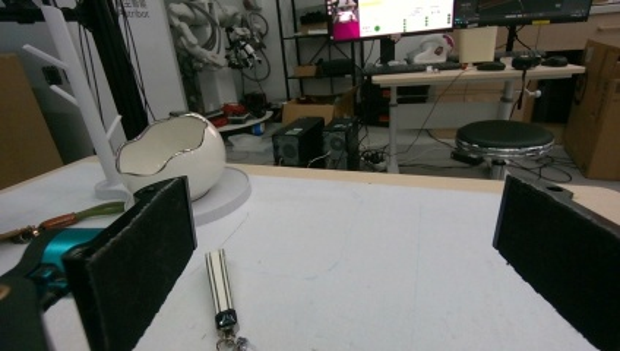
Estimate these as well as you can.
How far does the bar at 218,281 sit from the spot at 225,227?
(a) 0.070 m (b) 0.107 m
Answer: b
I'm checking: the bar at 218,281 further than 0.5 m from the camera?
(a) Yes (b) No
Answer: b
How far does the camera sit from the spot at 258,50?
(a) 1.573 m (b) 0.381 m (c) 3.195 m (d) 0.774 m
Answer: c
